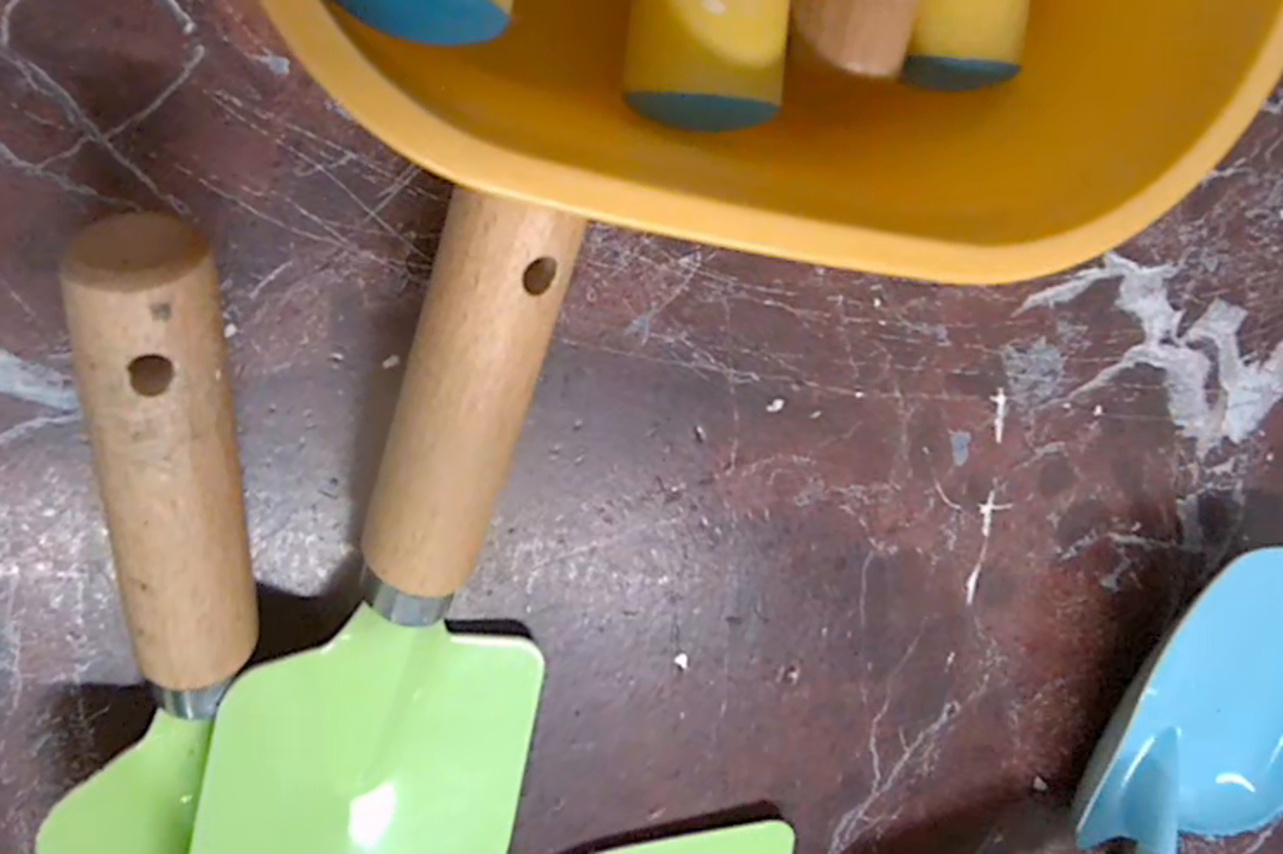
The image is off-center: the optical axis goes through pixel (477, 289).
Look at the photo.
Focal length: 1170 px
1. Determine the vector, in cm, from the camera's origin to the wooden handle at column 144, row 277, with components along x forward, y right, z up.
[16.8, -4.8, 0.3]
